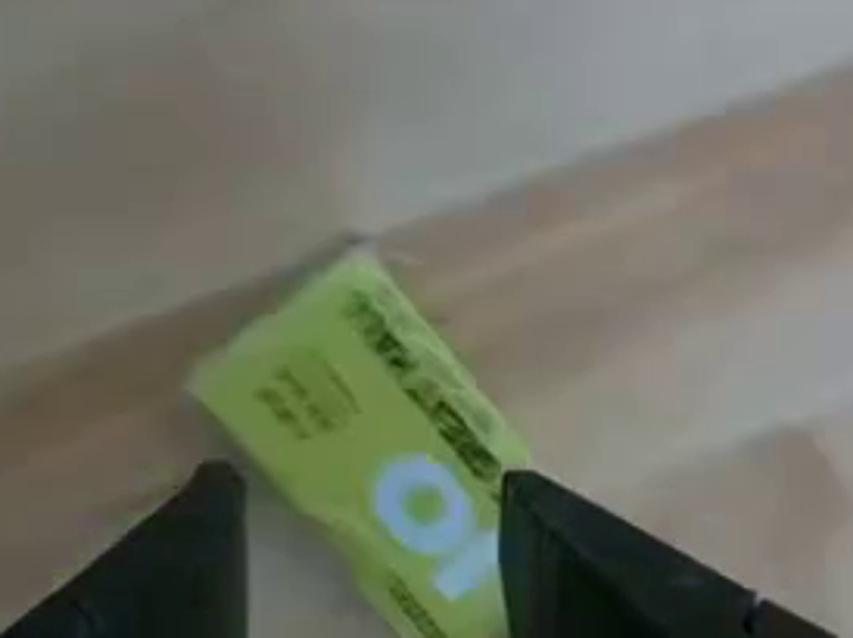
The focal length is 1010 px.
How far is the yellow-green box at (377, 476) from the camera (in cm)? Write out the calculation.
Physical size ~ 3.0 cm
Opposite edges: (318, 524), (484, 392)
Size in the image = sqrt((484 - 318)**2 + (524 - 392)**2) = 212 px
Depth = focal length * physical size / size in the image = 1010 * 3.0 / 212 = 14.3 cm
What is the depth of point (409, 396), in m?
0.138
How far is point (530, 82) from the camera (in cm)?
13.6
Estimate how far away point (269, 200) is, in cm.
13.8
